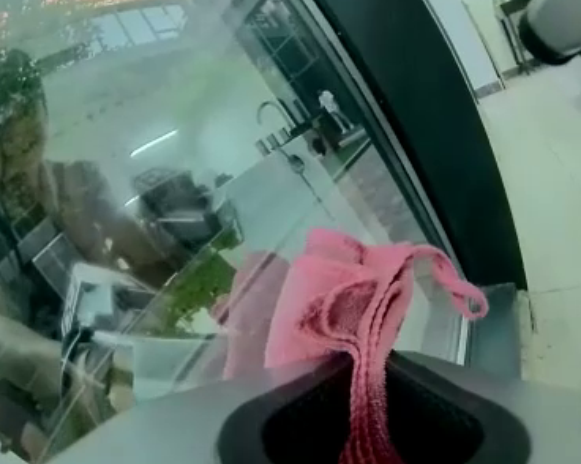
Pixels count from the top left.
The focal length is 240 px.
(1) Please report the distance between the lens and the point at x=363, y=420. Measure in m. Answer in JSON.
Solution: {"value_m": 0.083}
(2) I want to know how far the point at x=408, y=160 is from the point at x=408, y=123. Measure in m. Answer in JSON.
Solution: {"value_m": 0.044}
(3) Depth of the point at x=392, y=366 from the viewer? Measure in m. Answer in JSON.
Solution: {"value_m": 0.080}
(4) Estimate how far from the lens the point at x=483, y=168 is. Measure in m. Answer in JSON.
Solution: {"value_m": 0.209}
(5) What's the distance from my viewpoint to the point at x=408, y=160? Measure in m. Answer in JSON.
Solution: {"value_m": 0.254}
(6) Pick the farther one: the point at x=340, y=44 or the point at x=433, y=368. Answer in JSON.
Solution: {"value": "point at x=340, y=44"}
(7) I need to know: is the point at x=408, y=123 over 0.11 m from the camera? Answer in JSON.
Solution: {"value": true}
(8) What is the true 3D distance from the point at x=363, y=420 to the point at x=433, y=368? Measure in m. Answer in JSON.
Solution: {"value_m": 0.040}
